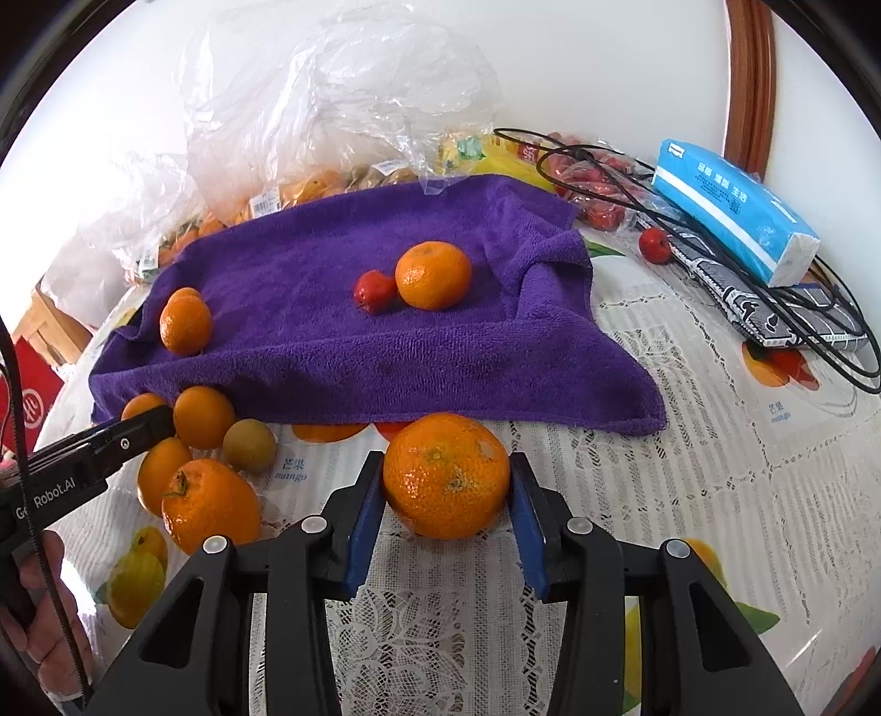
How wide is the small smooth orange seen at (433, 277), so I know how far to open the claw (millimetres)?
~41 mm
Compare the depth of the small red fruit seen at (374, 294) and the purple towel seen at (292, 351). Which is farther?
the small red fruit
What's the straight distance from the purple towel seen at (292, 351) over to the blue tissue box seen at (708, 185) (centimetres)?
~31.7 cm
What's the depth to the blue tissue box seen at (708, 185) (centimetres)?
~18.1 cm
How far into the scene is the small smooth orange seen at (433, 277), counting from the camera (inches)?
~6.6 in
